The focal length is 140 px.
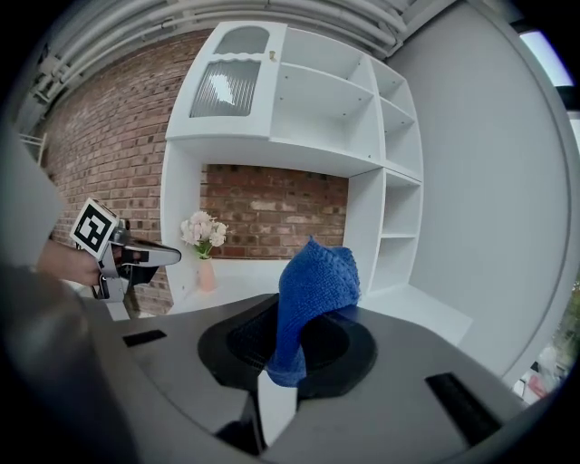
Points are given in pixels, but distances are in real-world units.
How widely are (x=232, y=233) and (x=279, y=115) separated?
2.021ft

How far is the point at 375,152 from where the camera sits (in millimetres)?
434

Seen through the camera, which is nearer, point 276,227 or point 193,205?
point 193,205

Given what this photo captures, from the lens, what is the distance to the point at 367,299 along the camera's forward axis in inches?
18.48

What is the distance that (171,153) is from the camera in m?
0.293

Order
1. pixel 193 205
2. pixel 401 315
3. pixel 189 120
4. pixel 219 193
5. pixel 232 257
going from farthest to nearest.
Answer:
pixel 232 257, pixel 219 193, pixel 193 205, pixel 401 315, pixel 189 120

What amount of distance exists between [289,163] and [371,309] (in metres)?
0.637

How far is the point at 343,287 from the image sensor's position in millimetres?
72

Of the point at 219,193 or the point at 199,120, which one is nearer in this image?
the point at 199,120

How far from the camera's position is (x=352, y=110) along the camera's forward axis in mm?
501

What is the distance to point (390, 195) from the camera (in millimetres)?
666

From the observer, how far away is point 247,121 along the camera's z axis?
30.2cm

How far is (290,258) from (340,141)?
0.671 meters

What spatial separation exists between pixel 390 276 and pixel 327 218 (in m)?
0.468

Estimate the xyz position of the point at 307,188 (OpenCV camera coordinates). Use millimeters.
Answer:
(83, -210, 697)

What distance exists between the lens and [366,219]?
1.721 feet

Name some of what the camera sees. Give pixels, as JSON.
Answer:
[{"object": "glass door", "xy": [226, 88]}]

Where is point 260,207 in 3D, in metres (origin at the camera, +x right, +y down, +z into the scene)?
(-0.154, -0.101, 0.663)
